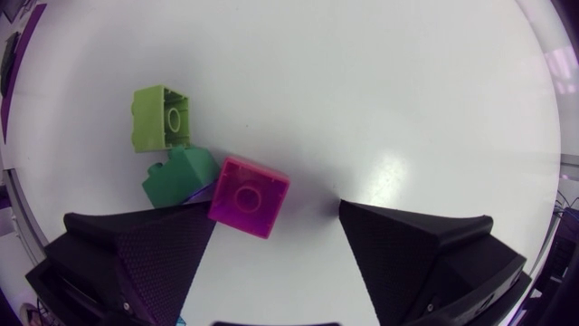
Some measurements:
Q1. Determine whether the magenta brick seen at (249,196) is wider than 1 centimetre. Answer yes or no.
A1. Yes.

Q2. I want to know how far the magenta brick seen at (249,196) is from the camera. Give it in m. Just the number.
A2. 0.097

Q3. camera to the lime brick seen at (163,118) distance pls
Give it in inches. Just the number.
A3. 3.3

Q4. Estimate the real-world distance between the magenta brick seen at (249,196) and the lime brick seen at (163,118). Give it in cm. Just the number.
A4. 5.5

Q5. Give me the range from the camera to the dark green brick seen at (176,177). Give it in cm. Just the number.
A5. 8.3

